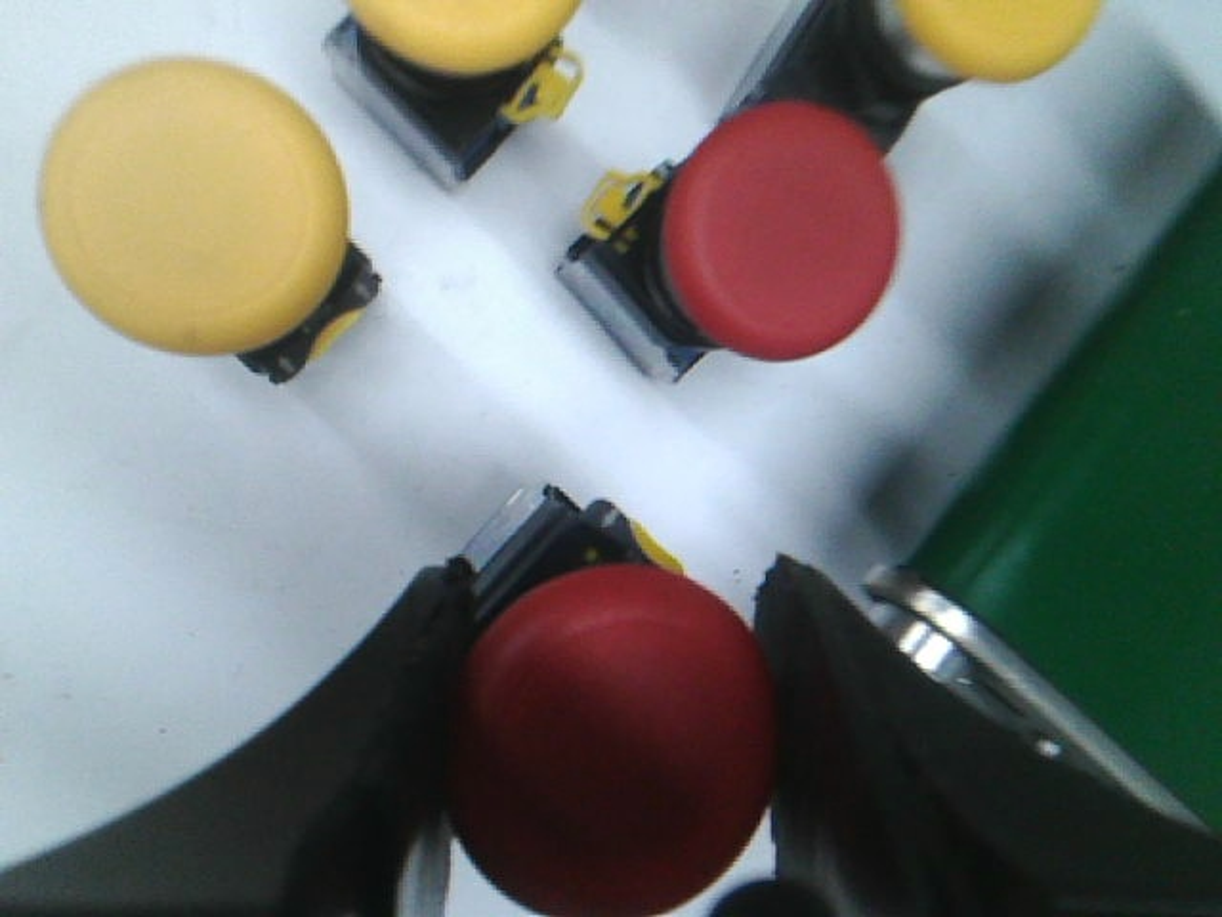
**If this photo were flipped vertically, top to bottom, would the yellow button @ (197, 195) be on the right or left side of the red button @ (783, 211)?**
Left

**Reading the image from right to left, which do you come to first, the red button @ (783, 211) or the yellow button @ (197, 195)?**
The red button

